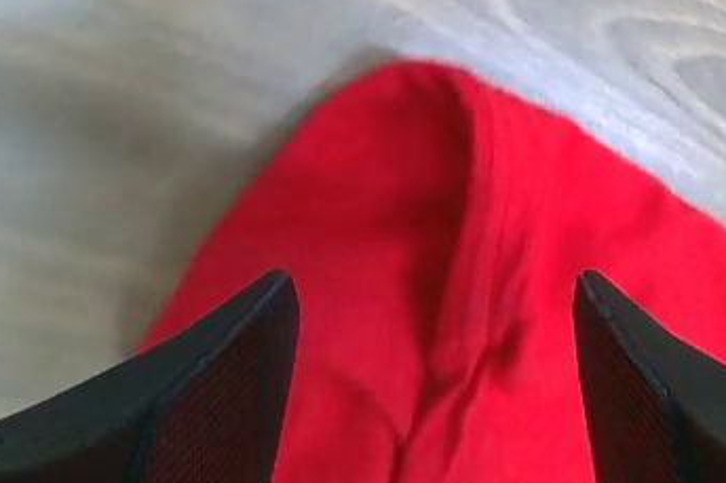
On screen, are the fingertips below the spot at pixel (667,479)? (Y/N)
N
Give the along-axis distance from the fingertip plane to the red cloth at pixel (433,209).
4 centimeters
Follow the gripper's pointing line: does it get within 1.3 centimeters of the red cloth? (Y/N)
N
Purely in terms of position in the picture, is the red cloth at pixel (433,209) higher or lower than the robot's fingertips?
higher
